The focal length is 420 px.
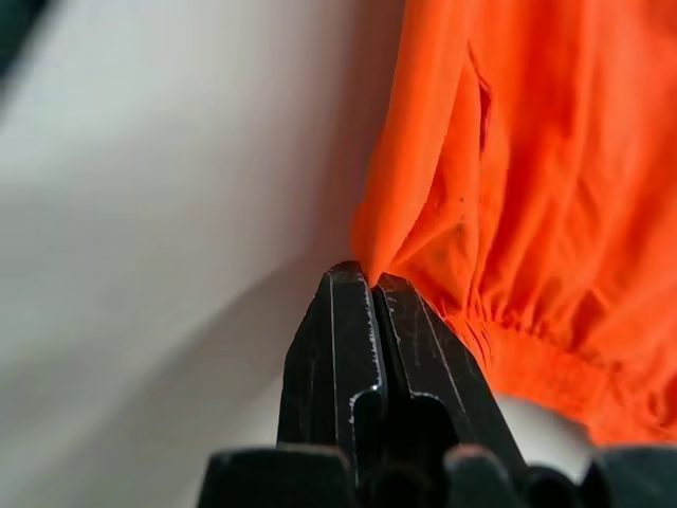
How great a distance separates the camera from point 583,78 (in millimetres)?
117

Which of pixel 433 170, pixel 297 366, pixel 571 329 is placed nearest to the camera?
pixel 297 366

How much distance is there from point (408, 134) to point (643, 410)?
0.149 m

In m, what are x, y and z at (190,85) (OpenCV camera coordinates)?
(-0.032, -0.038, 0.093)

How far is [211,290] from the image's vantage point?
102 mm

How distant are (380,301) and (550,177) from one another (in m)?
0.076

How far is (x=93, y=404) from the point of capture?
9.6 cm

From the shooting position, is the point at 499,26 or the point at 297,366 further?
the point at 499,26

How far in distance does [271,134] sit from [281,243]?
27 mm

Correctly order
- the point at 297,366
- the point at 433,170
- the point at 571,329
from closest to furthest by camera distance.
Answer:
1. the point at 297,366
2. the point at 433,170
3. the point at 571,329

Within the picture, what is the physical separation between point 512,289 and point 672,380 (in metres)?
0.083

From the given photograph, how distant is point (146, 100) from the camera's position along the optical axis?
90 millimetres

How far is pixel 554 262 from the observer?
0.409 ft

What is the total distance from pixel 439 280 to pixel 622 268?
71 millimetres

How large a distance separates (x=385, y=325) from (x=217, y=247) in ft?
0.163

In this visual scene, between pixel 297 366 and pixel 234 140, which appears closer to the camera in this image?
pixel 297 366

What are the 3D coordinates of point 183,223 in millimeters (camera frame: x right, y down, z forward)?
(-35, -7, 97)

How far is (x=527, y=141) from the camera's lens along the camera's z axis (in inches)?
4.64

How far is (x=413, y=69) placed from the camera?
82mm

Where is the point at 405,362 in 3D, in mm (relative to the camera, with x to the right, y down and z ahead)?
(11, 16, 62)

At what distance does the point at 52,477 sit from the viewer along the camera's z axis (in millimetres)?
95

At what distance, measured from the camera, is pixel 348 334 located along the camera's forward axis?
0.215ft

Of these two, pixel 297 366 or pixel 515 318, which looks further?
pixel 515 318
